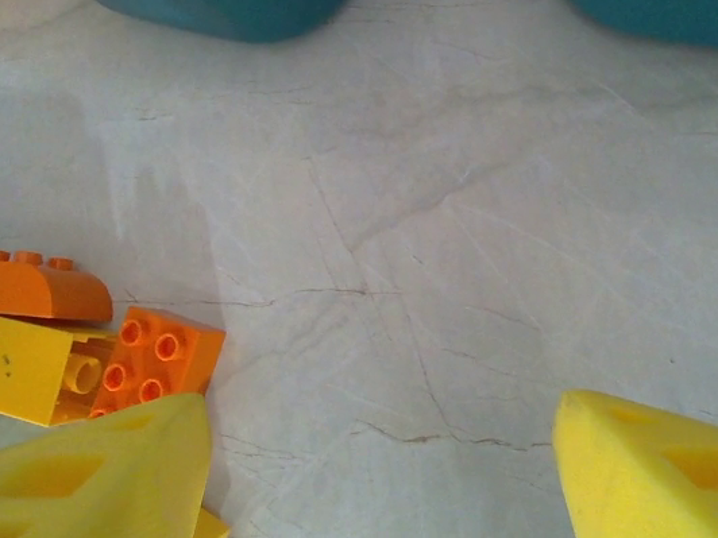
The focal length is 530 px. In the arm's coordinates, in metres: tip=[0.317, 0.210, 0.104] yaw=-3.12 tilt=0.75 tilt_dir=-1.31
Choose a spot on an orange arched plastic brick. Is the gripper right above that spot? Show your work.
Orange arched plastic brick: pixel (22, 285)
Where the gripper would land: (438, 392)
Error right in the picture ≈ -0.147 m
Error up in the picture ≈ 0.038 m
Picture right, in the arm's axes = (cos(yaw), sin(yaw)) = (cos(-3.12), sin(-3.12)) = (-1.000, -0.022)
Picture up, in the arm's axes = (-sin(yaw), cos(yaw)) = (0.022, -1.000)
Move = error right × picture right + error up × picture up = -0.147 × (-1.000, -0.022) + 0.038 × (0.022, -1.000) = (0.148, -0.035) m
New position = tip + move = (0.317, 0.210) + (0.148, -0.035) = (0.465, 0.175) m
Distance to move = √(0.148² + (-0.035)²) = 0.152 m
Lined up (within 0.02 m)? 0.152 ≥ 0.02, so no
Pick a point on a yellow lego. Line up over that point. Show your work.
Yellow lego: pixel (37, 374)
Where the gripper would land: (438, 392)
Error right in the picture ≈ -0.136 m
Error up in the picture ≈ 0.006 m
Picture right, in the arm's axes = (cos(yaw), sin(yaw)) = (cos(-3.12), sin(-3.12)) = (-1.000, -0.022)
Picture up, in the arm's axes = (-sin(yaw), cos(yaw)) = (0.022, -1.000)
Move = error right × picture right + error up × picture up = -0.136 × (-1.000, -0.022) + 0.006 × (0.022, -1.000) = (0.136, -0.003) m
New position = tip + move = (0.317, 0.210) + (0.136, -0.003) = (0.453, 0.207) m
Distance to move = √(0.136² + (-0.003)²) = 0.136 m
Lined up before moving (within 0.02 m)? 0.136 ≥ 0.02, so no
